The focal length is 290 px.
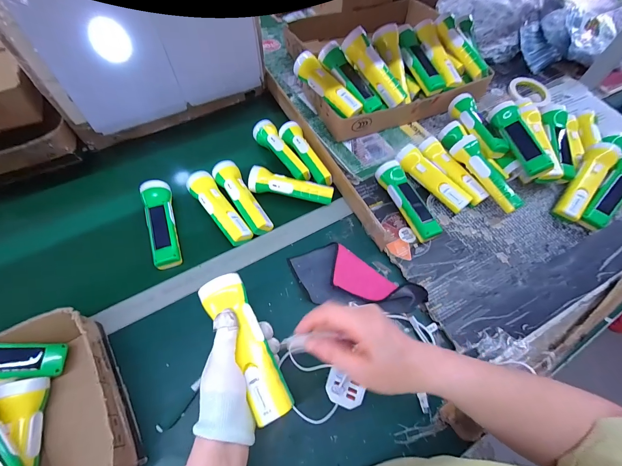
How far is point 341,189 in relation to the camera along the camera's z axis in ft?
1.897

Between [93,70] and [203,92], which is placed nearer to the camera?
[93,70]

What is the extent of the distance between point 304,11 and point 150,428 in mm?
1193

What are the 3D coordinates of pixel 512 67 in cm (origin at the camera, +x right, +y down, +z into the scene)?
(59.2, -48.7, 84.5)

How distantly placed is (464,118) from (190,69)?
61.1cm

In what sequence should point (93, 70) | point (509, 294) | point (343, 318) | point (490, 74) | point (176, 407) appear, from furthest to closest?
point (490, 74) → point (93, 70) → point (509, 294) → point (176, 407) → point (343, 318)

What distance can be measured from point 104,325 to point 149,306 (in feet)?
0.209

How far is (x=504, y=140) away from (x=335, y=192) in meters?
0.354

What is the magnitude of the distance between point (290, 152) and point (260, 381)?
1.458 feet

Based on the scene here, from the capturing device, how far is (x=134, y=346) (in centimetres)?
43.2

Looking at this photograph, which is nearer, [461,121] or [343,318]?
[343,318]

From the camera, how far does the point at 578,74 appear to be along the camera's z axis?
2.726 feet

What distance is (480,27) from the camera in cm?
80.9

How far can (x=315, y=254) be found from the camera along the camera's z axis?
20.20 inches

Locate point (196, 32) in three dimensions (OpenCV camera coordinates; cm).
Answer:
(-23.7, -41.5, 59.3)

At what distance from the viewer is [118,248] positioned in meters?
0.663

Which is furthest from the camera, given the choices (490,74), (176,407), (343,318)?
(490,74)

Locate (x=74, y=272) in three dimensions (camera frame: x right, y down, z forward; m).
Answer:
(-0.505, 0.085, 0.608)

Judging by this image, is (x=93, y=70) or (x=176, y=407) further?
(x=93, y=70)

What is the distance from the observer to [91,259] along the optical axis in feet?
2.065

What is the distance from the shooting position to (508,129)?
1.903 feet

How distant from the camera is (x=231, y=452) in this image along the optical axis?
282 mm

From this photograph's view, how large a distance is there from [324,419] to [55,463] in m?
0.343
